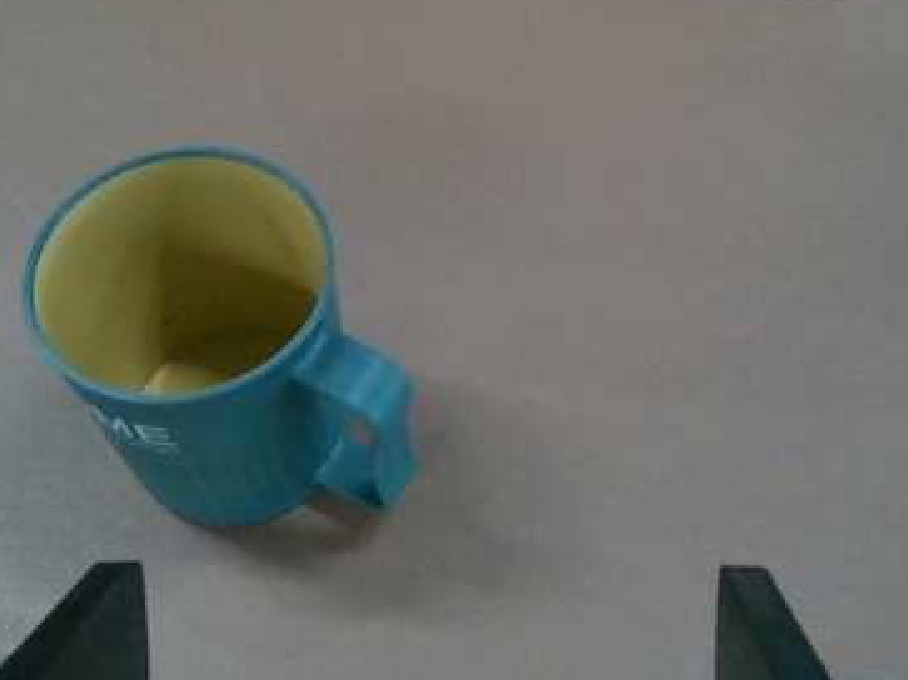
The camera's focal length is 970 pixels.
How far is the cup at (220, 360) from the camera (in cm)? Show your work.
Actual span ≈ 12.0 cm
Opposite edges: (122, 164), (293, 506)
Span in the image = √((293 − 122)² + (506 − 164)²) = 382 px
Depth = focal length × actual span / span in the image = 970 × 12.0 / 382 = 30.5 cm
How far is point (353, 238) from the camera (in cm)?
38.8
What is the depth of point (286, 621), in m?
0.301
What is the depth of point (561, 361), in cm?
35.9
